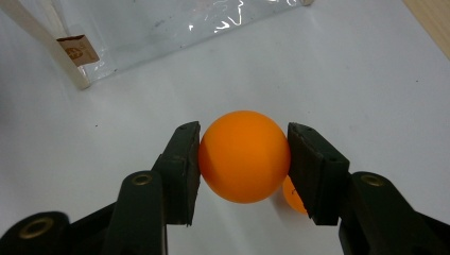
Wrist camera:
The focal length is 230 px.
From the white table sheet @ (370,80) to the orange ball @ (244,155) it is 21.5 cm.
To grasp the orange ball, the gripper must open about 3.3 cm.
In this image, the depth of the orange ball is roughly 7.7 cm.
